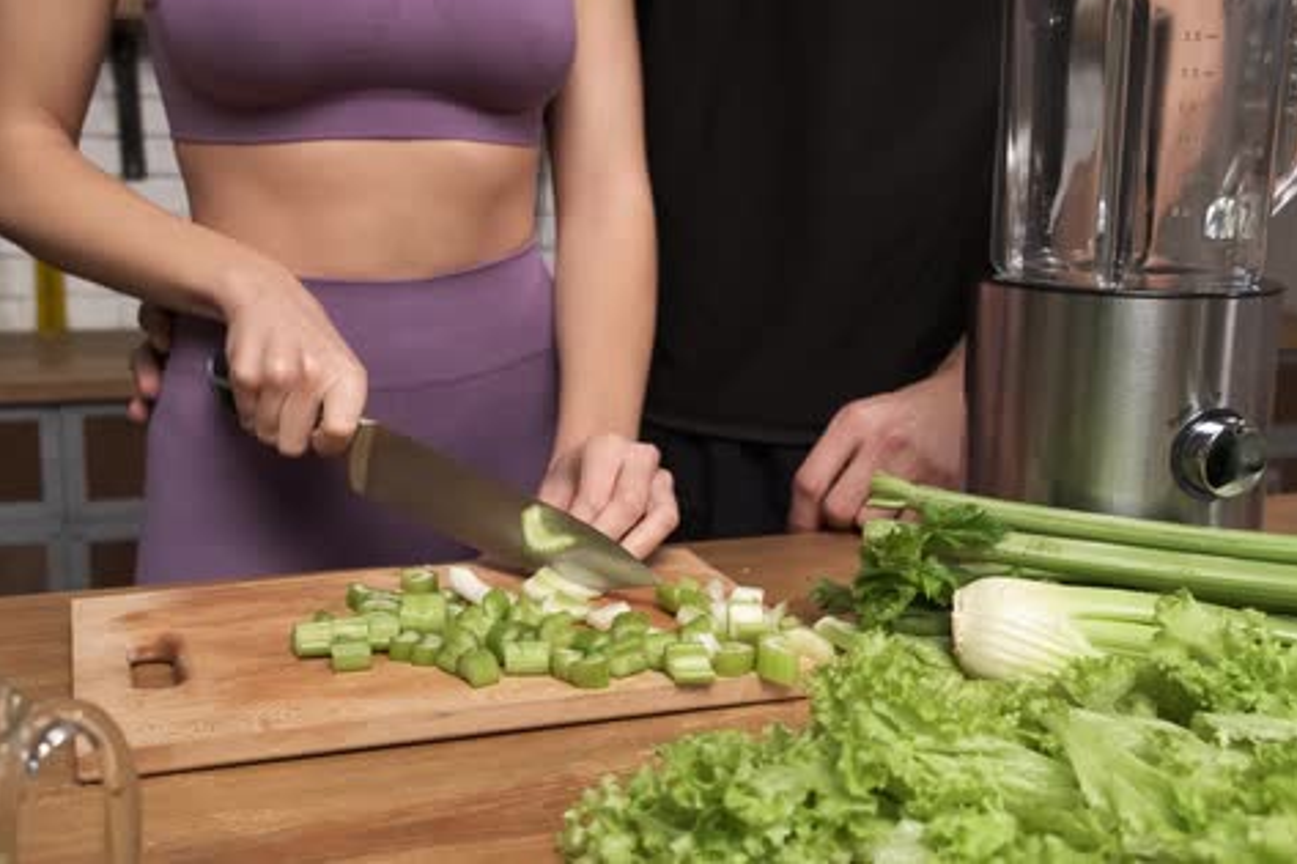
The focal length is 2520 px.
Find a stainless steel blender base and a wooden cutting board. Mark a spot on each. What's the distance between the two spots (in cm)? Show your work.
Stainless steel blender base: at (1122, 401), depth ≈ 156.1 cm
Wooden cutting board: at (302, 692), depth ≈ 147.5 cm
Offset across the image ≈ 52.7 cm
Depth offset = 156.1 - 147.5 = 8.6 cm
Straight-line distance = √(offset across the image² + depth offset²) = √(52.7² + 8.6²) = 53.4 cm
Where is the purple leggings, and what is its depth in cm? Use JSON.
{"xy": [418, 385], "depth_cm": 186.4}
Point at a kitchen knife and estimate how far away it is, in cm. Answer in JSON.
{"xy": [473, 508], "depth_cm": 167.6}
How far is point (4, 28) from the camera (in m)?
1.74
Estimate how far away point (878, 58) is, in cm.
199.8
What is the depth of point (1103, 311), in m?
1.55
